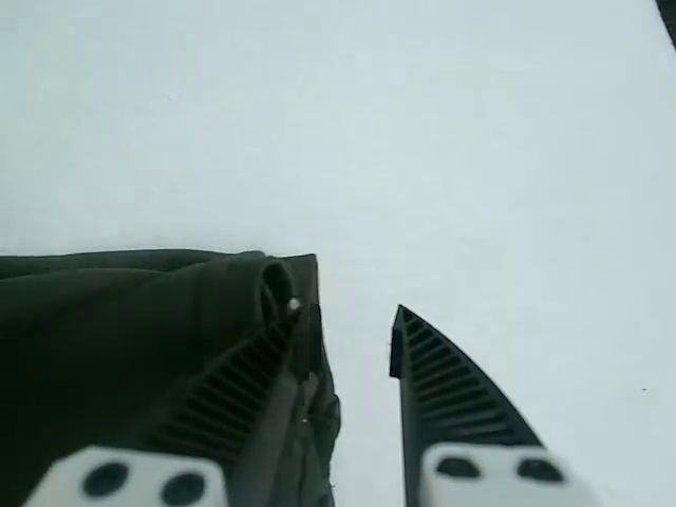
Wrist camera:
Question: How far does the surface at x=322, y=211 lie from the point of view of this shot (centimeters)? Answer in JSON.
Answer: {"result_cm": 18.5}

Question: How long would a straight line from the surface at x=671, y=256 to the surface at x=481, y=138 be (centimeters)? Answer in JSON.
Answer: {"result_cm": 10.0}

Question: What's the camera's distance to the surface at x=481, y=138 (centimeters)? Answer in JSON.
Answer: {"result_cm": 20.5}

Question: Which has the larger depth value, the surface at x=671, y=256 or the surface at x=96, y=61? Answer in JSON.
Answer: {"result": "surface at x=671, y=256"}

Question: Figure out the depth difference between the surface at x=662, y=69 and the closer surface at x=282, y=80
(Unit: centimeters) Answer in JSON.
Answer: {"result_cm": 3.6}

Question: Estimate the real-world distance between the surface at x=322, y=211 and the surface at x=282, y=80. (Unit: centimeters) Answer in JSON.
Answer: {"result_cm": 5.7}

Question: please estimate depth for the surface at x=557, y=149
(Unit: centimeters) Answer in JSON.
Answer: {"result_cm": 21.0}

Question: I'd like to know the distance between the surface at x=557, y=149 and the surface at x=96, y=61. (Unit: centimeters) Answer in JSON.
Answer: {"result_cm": 19.1}

